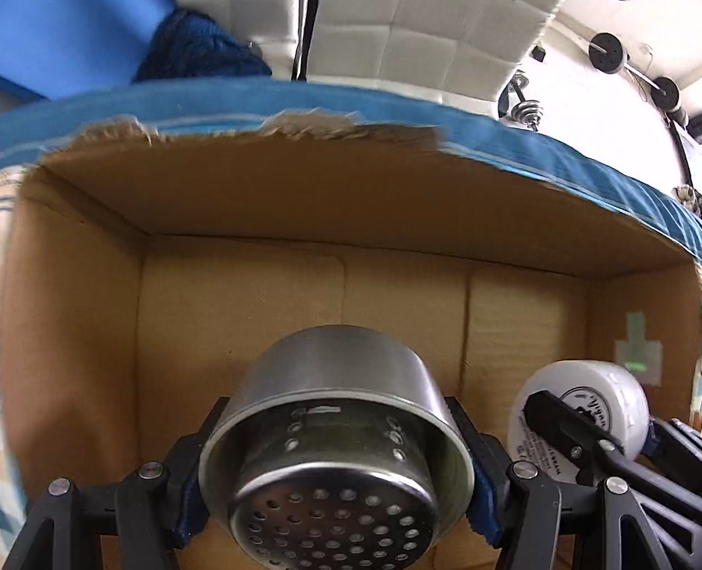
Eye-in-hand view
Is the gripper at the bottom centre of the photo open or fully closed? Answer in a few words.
Open, around a metal object
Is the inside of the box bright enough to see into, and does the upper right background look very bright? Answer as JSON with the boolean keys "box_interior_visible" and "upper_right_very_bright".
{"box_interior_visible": true, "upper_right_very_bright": true}
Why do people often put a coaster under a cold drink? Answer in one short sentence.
It keeps moisture from the glass from marking the table.
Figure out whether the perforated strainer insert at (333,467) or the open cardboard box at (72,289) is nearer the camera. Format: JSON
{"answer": "perforated strainer insert"}
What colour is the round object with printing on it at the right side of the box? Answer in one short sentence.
It is white with dark printing.
